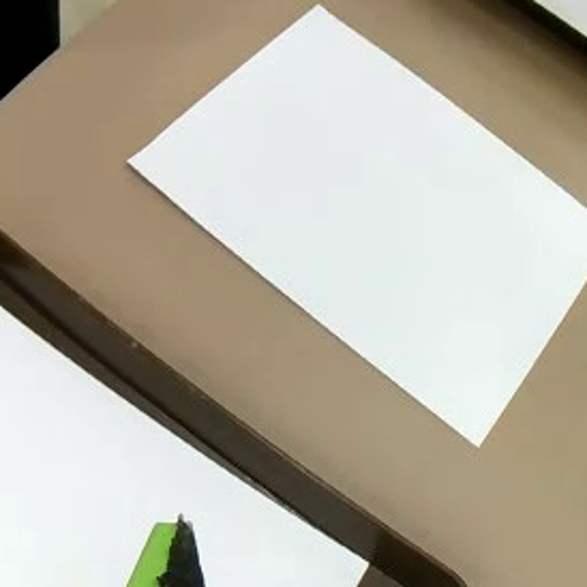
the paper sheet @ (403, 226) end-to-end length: 29.5 centimeters
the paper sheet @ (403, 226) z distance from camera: 53.0 centimeters
